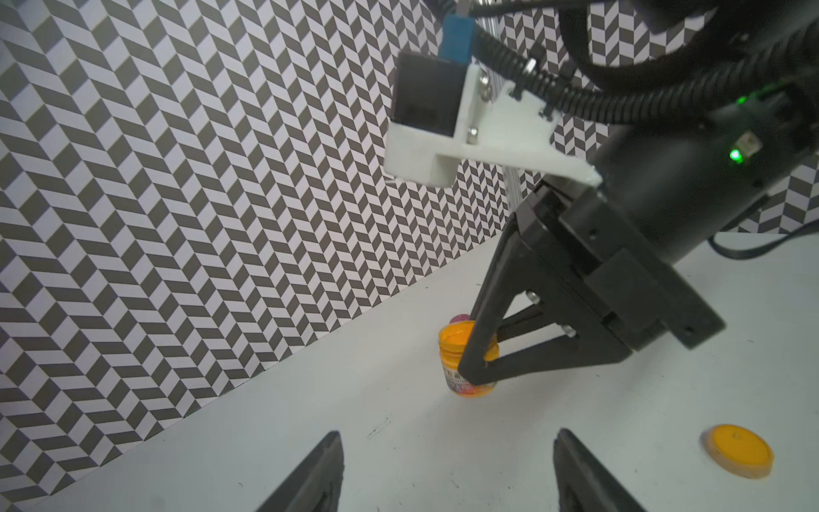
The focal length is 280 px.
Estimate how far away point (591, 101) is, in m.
0.106
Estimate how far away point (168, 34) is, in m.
0.378
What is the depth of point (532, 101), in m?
0.116
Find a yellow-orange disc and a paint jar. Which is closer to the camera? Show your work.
Yellow-orange disc: pixel (738, 449), depth ≈ 20.3 cm
Paint jar: pixel (453, 336), depth ≈ 17.1 cm
Comparison: 17.1 < 20.3
Answer: paint jar
